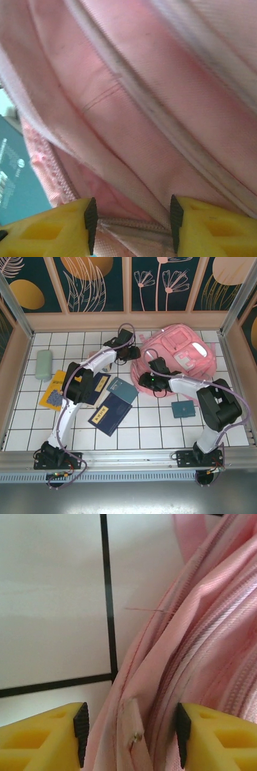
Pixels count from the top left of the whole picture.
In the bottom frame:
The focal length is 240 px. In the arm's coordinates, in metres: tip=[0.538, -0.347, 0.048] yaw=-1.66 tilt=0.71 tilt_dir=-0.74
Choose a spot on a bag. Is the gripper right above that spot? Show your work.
Bag: at (227, 602)
Going straight down, the gripper lands at: (132, 714)
Offset right in the picture ≈ 0.034 m
Offset up in the picture ≈ 0.045 m
Picture right, in the arm's axes = (cos(yaw), sin(yaw)) = (cos(-1.66), sin(-1.66)) = (-0.089, -0.996)
Picture up, in the arm's axes = (-sin(yaw), cos(yaw)) = (0.996, -0.089)
Move = offset right × picture right + offset up × picture up = 0.034 × (-0.089, -0.996) + 0.045 × (0.996, -0.089) = (0.042, -0.038) m
New position = tip + move = (0.538, -0.347) + (0.042, -0.038) = (0.580, -0.385) m
Distance to move = √(0.042² + (-0.038)²) = 0.057 m
Lined up (within 0.02 m)? 0.057 ≥ 0.02, so no
